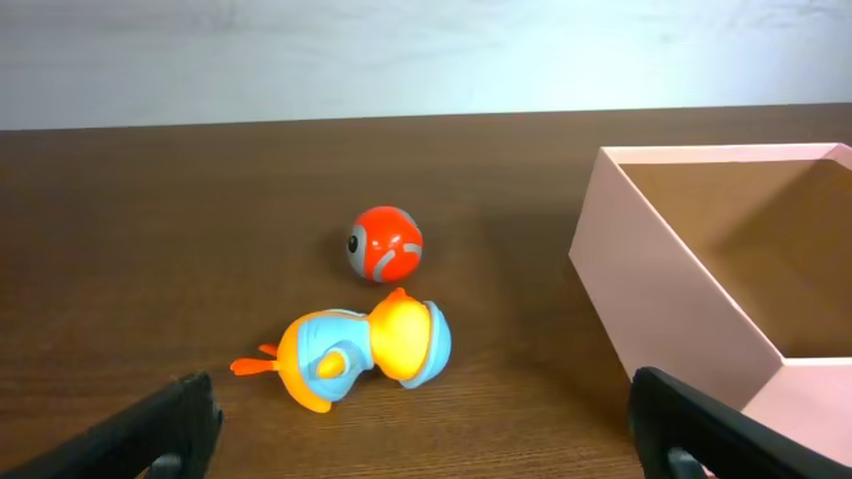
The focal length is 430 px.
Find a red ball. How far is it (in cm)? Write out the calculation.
Location: (386, 245)
Edges: (385, 206), (385, 281)
Span in the image = 281 − 206 = 75 px
True span ≈ 5.5 cm
Distance from the camera = focal length × true span / span in the image = 430 × 5.5 / 75 = 31.5 cm
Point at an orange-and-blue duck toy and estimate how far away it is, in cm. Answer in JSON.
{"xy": [356, 353], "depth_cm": 24.0}
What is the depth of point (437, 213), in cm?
42.2
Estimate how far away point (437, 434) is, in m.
0.247
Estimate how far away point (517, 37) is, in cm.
57.1
